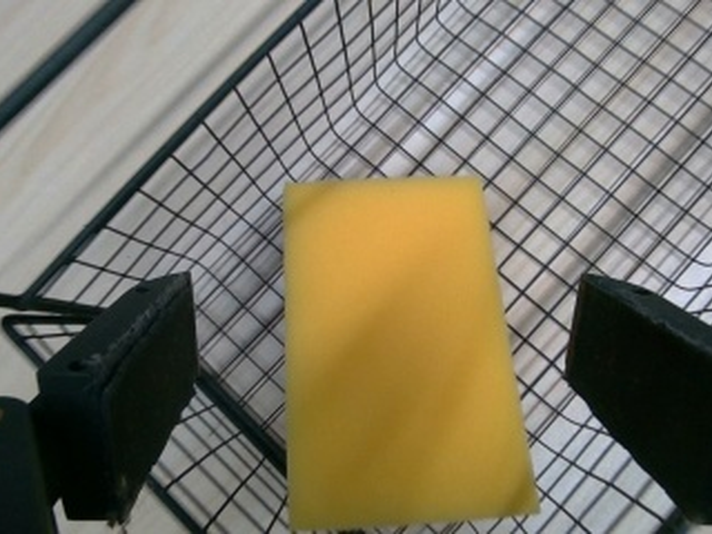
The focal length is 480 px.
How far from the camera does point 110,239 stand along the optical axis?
0.201m

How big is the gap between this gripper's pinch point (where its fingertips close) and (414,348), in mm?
37

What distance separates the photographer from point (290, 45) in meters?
0.210

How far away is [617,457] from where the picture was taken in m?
0.179

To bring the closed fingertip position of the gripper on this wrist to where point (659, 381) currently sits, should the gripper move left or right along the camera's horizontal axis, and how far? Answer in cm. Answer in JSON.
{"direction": "right", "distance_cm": 4.1}

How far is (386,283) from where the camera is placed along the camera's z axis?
15.1 cm

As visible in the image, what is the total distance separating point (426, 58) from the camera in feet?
0.674

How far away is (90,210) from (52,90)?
0.062 m

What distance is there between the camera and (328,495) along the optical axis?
0.131 metres

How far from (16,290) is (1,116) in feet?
0.491

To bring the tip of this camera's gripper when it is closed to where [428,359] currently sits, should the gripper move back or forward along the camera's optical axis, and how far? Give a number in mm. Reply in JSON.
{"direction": "forward", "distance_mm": 30}

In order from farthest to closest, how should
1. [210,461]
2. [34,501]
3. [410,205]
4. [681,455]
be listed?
[210,461]
[410,205]
[681,455]
[34,501]

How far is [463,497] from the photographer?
132mm

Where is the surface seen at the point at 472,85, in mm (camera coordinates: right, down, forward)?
(48, -75, 201)

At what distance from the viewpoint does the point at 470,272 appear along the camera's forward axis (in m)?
0.153

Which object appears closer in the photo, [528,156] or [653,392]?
[653,392]

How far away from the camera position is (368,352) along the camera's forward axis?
5.66 inches

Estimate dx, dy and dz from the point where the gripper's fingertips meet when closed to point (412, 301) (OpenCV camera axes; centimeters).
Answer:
(1.1, 0.3, 3.6)

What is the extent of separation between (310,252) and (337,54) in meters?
0.099

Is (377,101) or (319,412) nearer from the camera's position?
(319,412)

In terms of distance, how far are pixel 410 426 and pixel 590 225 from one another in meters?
0.112

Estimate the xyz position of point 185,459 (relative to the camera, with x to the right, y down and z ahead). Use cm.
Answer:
(-6.7, 7.5, 18.7)

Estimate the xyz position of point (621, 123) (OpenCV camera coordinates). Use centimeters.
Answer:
(10.7, -5.8, 19.7)

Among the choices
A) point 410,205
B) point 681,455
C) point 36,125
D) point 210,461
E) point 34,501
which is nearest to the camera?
point 34,501

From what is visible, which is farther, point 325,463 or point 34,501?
point 325,463

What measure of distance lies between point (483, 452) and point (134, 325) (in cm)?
10.4

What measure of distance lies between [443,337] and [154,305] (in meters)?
0.091
